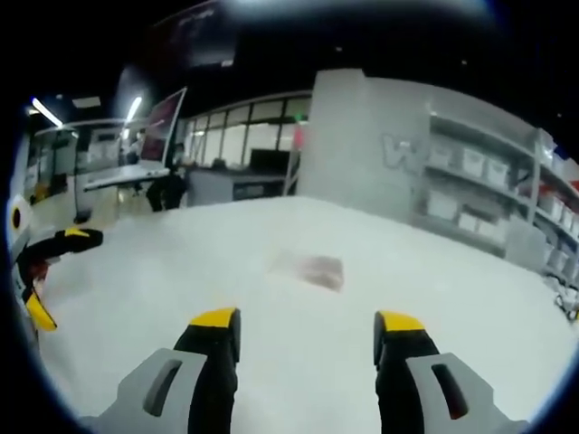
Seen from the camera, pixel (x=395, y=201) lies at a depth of 240.1 cm.
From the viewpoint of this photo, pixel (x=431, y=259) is 48.4 cm away.
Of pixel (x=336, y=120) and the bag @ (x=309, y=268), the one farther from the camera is pixel (x=336, y=120).
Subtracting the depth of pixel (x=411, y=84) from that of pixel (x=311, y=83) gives 90.4 cm.
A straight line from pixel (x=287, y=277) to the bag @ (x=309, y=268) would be 5.4 cm long.
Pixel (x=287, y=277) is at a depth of 31.4 cm.
